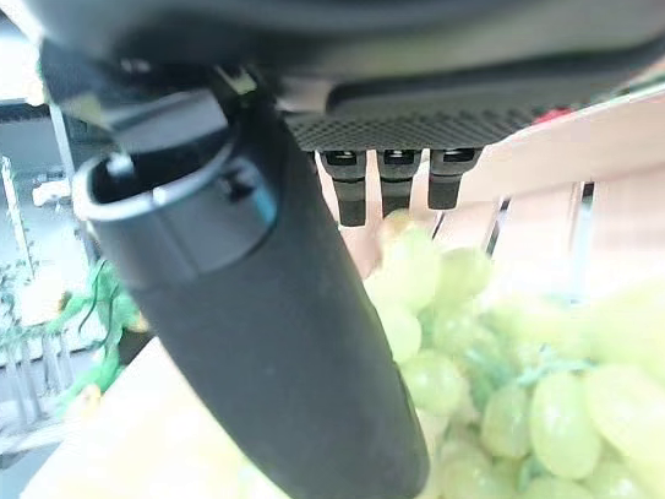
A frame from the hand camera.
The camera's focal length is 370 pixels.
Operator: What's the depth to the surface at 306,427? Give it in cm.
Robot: 7.2 centimetres
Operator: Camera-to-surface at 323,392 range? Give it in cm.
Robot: 6.9 centimetres
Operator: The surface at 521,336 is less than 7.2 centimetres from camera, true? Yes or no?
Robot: no
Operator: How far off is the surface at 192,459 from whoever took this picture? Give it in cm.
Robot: 9.4 centimetres
